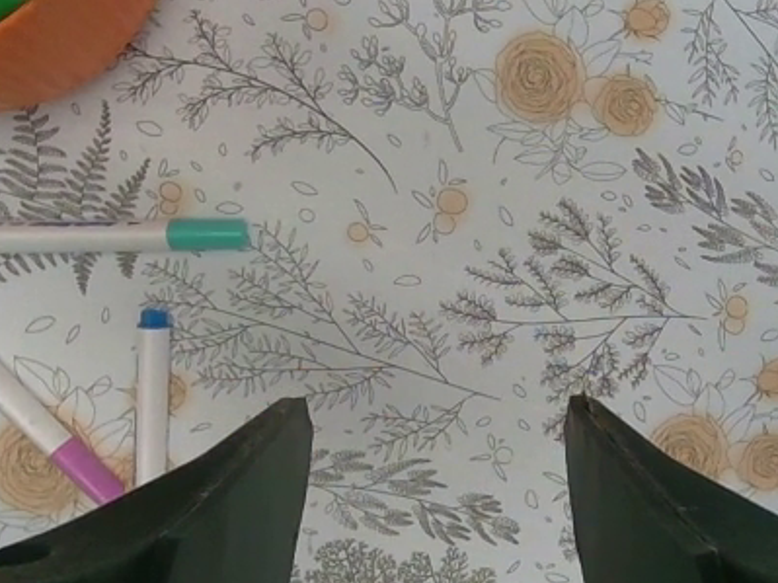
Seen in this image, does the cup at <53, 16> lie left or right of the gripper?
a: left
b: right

a

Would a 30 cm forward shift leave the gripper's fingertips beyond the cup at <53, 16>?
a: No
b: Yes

b

